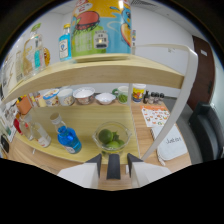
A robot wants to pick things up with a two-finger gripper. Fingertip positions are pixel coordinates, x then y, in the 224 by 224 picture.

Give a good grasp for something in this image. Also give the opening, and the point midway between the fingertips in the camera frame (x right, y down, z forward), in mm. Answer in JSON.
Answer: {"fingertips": [[50, 138], [74, 121]], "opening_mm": 55, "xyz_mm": [-86, 29, 131]}

